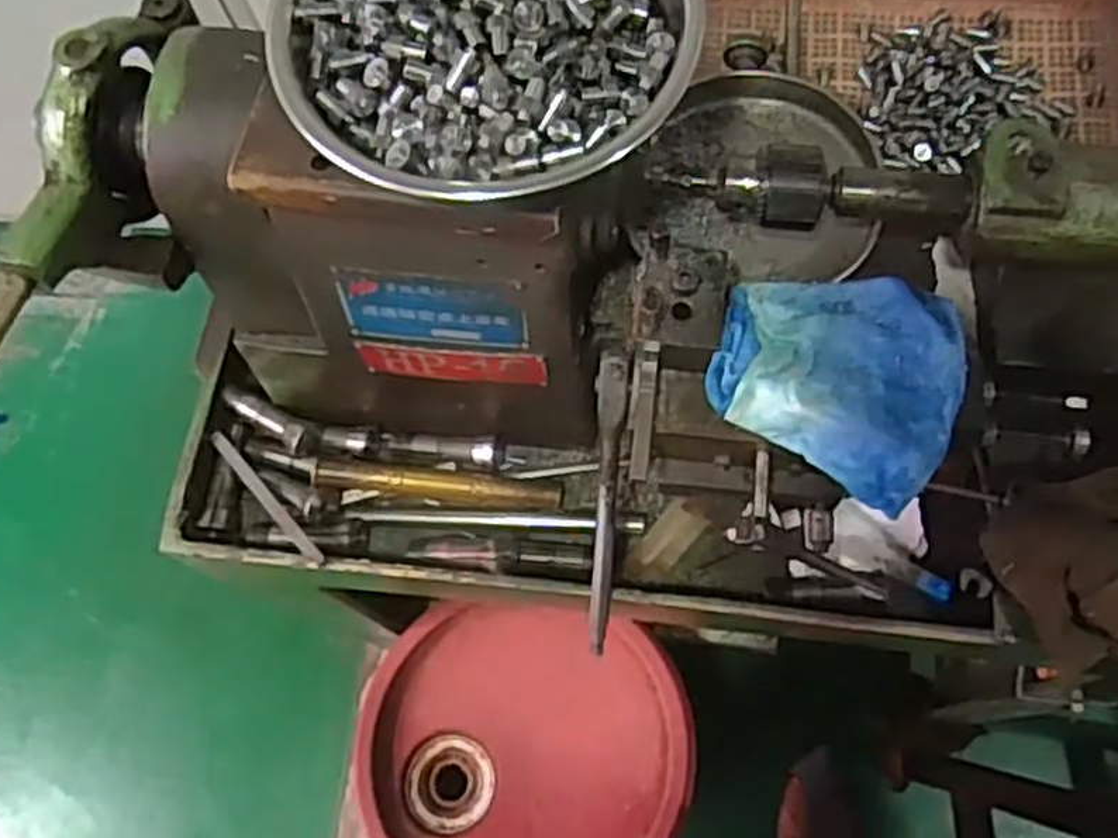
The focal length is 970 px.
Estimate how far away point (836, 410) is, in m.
0.430
